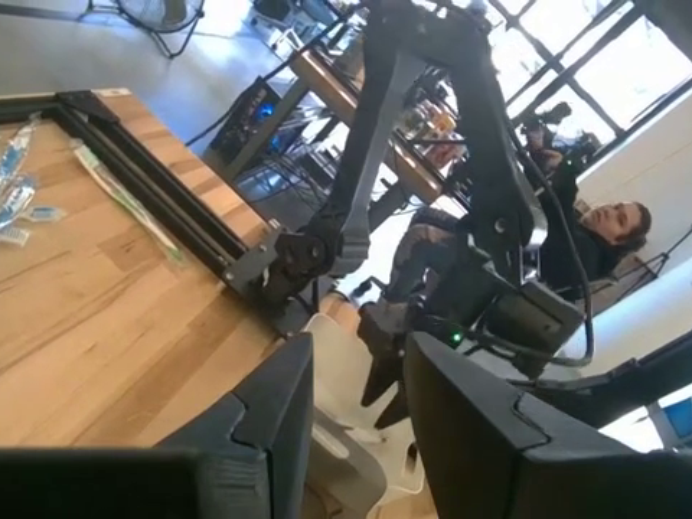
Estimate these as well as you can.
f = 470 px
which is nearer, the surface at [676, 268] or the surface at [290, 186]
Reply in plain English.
Comparing how far the surface at [676, 268] and the surface at [290, 186] are from the camera, the nearer is the surface at [290, 186].
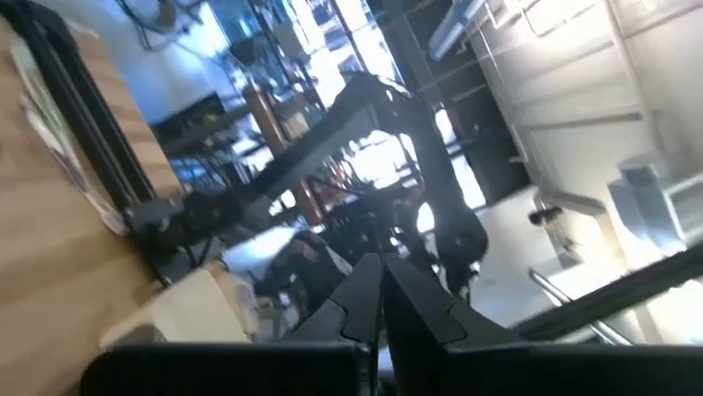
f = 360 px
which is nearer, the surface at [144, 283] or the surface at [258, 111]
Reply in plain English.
Comparing how far the surface at [144, 283] and the surface at [258, 111] are from the camera, the nearer is the surface at [144, 283].
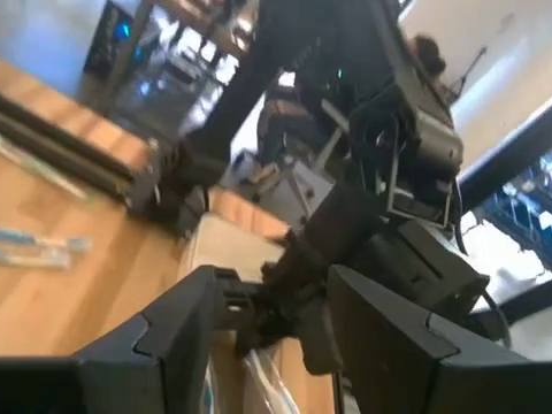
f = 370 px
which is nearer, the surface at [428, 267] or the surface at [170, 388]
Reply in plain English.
Comparing how far the surface at [428, 267] and the surface at [170, 388] are from the camera, the nearer is the surface at [170, 388].
